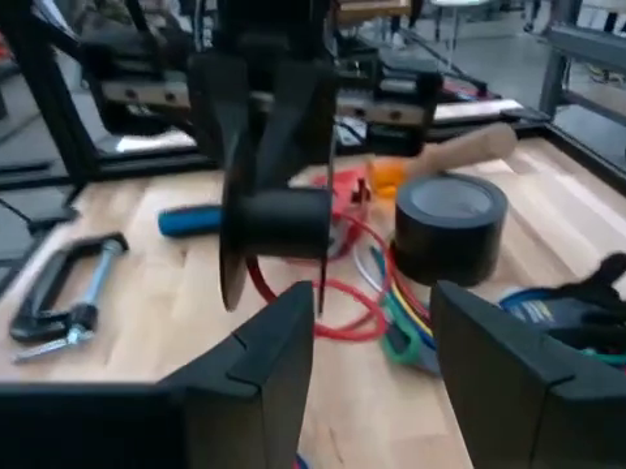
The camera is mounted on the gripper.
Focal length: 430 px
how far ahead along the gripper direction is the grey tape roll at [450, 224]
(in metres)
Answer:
Approx. 0.254 m.
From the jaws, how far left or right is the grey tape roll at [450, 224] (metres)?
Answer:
0.093 m right.
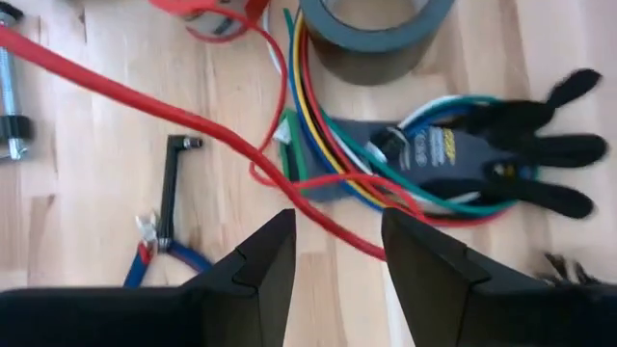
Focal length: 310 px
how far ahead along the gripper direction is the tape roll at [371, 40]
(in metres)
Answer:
Approx. 0.118 m.
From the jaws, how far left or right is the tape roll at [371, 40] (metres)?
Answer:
0.029 m right.
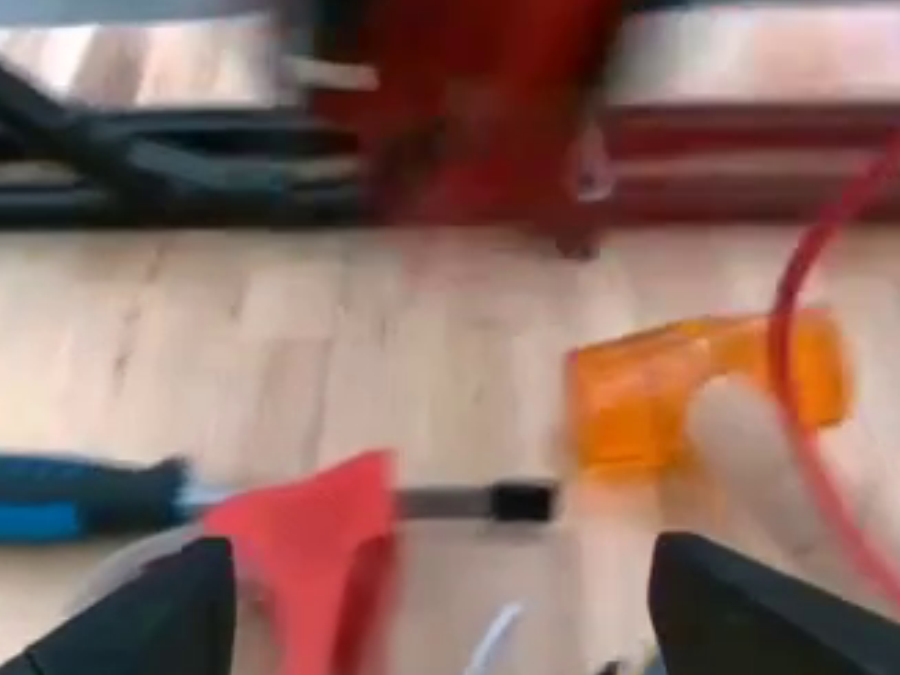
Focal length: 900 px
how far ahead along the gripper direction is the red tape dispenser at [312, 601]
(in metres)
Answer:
Approx. 0.137 m.
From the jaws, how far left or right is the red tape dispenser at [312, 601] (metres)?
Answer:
0.024 m left.
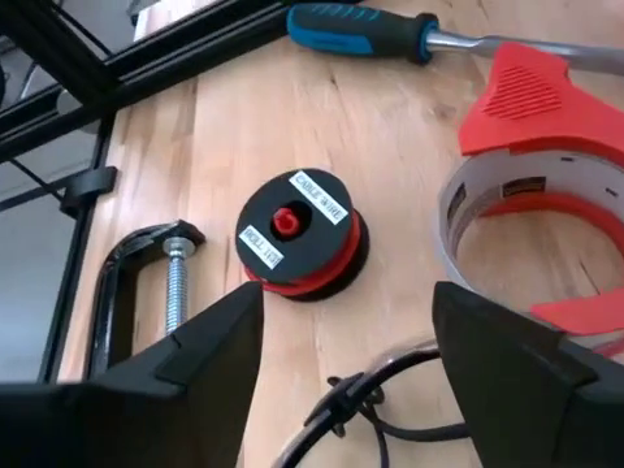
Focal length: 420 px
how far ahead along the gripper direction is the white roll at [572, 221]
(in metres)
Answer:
Approx. 0.095 m.
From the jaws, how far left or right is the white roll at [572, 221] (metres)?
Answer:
0.115 m right.
